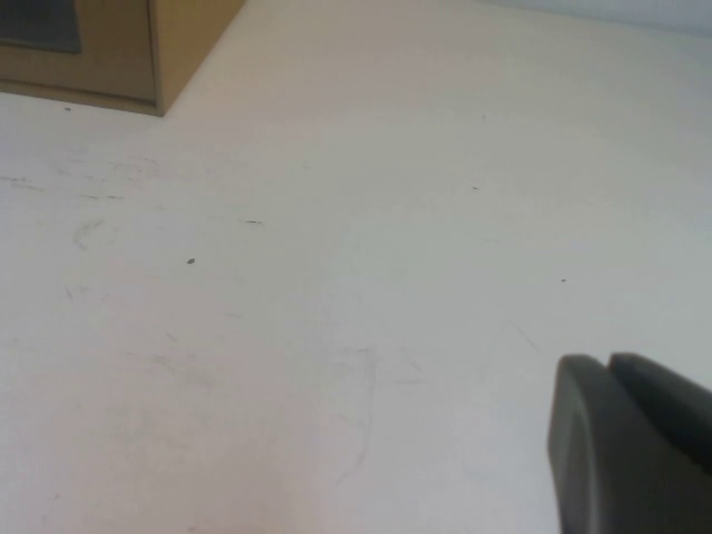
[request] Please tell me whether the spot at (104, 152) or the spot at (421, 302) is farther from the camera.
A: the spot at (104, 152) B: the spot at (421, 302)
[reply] A
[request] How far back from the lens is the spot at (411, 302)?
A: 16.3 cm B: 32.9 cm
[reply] B
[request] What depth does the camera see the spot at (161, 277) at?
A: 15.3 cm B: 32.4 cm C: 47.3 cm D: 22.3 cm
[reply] B
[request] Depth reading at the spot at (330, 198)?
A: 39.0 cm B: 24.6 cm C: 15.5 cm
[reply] A
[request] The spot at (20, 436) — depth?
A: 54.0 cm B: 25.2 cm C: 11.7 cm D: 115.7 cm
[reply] B
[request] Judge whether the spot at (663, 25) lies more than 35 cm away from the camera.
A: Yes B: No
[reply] A
